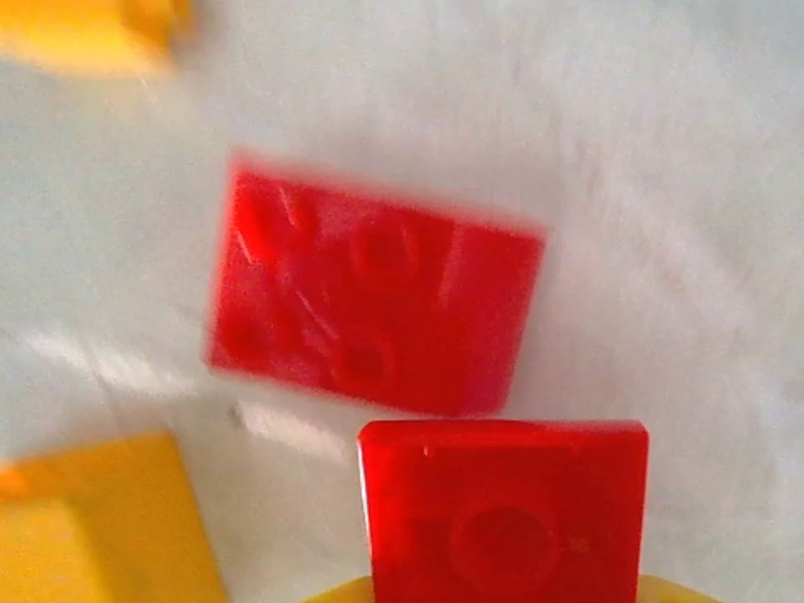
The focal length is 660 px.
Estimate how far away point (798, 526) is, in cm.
12.6
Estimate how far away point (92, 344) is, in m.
0.12
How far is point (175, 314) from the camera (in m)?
0.11
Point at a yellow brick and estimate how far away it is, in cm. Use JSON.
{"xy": [64, 17], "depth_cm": 9.1}
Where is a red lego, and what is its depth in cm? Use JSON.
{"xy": [505, 523], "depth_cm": 7.2}
